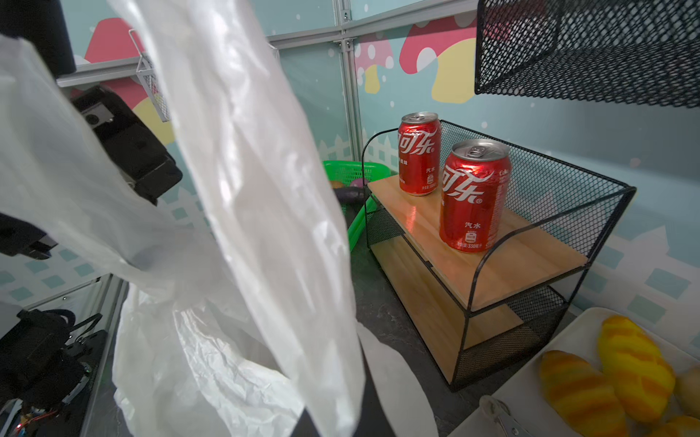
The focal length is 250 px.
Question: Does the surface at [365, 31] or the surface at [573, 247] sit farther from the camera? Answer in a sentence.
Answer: That would be the surface at [365, 31].

